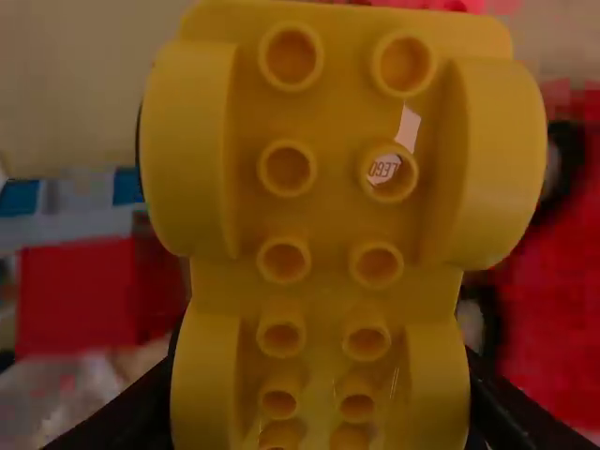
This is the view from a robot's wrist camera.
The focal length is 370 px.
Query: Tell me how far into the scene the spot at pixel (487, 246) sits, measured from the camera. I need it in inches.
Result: The spot at pixel (487, 246) sits about 2.4 inches away.
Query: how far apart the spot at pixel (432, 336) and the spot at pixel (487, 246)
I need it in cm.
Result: Estimated: 2.3 centimeters.
